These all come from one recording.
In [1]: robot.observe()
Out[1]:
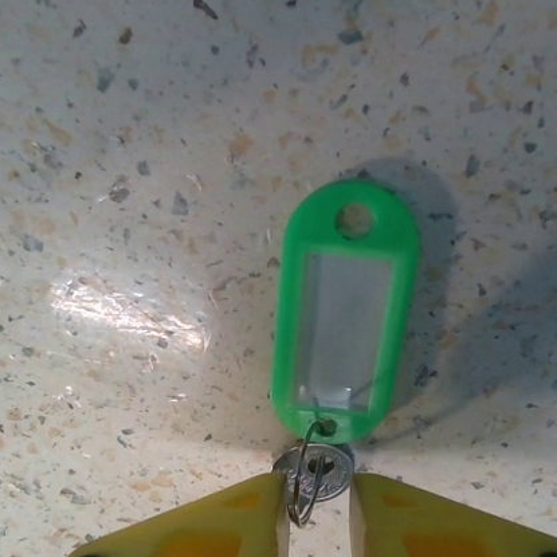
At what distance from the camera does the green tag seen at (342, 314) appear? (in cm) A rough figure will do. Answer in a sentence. From the viewpoint of this photo, the green tag seen at (342, 314) is 9 centimeters away.
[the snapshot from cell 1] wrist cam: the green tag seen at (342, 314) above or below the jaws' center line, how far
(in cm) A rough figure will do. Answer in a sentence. The up/down move of the end effector in its own frame that lines it up with the green tag seen at (342, 314) is 3 centimeters up.
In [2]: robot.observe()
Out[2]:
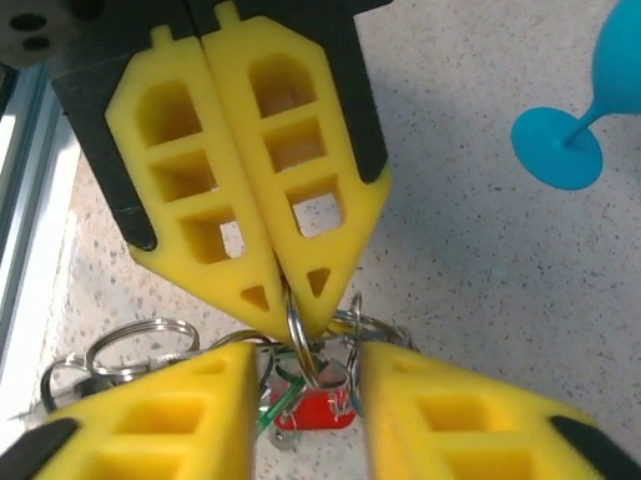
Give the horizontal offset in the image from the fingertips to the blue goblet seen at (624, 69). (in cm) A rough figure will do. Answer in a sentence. Measured sideways from the fingers, the position of the blue goblet seen at (624, 69) is 18 centimeters right.
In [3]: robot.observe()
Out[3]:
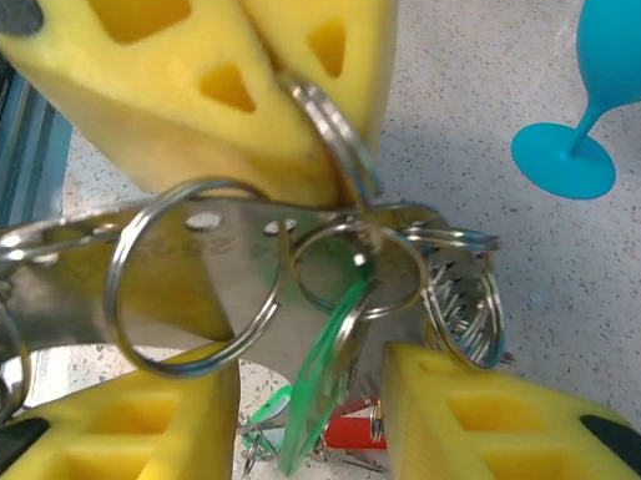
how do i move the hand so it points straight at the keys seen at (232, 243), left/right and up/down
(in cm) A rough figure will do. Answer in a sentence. In the plane at right angles to the fingers, the tool must move to align with the keys seen at (232, 243) by 1 centimeter left and 4 centimeters up.
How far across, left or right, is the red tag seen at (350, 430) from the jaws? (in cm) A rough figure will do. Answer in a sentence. With respect to the gripper tips, the lateral displacement of the red tag seen at (350, 430) is 2 centimeters right.
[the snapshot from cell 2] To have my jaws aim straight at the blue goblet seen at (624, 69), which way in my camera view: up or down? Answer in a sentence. To face the blue goblet seen at (624, 69) head-on, the arm should shift in its camera frame up.
